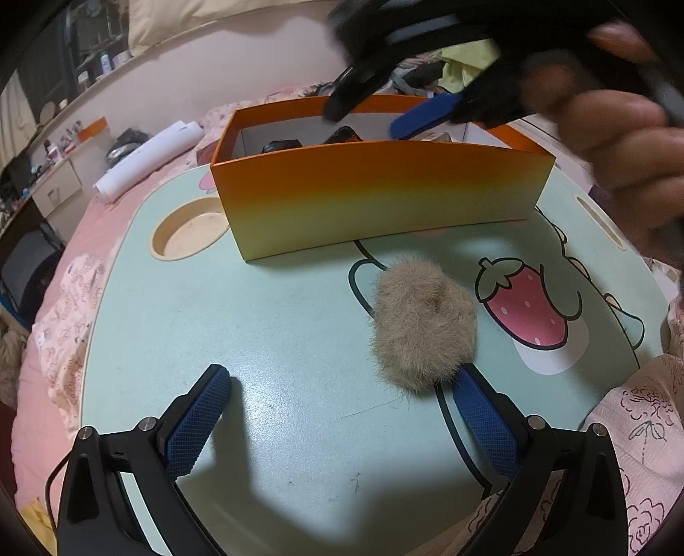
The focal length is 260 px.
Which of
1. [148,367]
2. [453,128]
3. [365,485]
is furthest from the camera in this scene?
[453,128]

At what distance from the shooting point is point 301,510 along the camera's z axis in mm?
76

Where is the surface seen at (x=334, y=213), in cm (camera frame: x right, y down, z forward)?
(-0.6, -4.2, 14.5)

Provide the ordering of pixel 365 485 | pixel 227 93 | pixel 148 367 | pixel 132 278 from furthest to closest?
pixel 227 93 → pixel 132 278 → pixel 148 367 → pixel 365 485

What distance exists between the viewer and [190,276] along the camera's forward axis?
0.155 metres

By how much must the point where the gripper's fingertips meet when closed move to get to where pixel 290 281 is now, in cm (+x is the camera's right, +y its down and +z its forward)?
(-3.0, -3.9, 1.9)

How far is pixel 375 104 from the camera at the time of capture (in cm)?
21.3

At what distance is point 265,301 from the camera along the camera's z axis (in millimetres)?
141

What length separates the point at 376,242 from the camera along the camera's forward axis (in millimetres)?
166

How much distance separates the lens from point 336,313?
13.5cm

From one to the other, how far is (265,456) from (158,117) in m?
1.342

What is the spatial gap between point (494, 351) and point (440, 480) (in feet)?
0.224

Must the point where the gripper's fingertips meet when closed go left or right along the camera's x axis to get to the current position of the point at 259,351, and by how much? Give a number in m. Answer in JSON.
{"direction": "left", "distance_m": 0.041}

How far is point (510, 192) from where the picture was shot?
0.505ft

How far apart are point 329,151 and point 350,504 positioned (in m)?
0.153

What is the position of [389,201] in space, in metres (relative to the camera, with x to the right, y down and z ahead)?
(0.026, -0.050, 0.145)

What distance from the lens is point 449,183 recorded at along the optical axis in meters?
0.140

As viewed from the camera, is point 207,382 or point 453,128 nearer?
point 207,382

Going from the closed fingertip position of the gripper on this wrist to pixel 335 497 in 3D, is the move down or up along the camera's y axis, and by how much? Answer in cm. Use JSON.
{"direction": "down", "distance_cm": 4.7}

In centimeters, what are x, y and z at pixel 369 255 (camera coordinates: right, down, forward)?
(1.5, -2.0, 15.9)

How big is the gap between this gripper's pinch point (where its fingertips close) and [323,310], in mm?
26

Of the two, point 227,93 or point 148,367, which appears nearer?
point 148,367

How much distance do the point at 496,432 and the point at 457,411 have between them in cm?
3.3

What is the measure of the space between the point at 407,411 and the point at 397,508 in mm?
43

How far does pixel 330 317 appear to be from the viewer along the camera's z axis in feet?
0.438

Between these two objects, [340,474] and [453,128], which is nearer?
[340,474]

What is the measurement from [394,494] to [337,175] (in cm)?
14.7
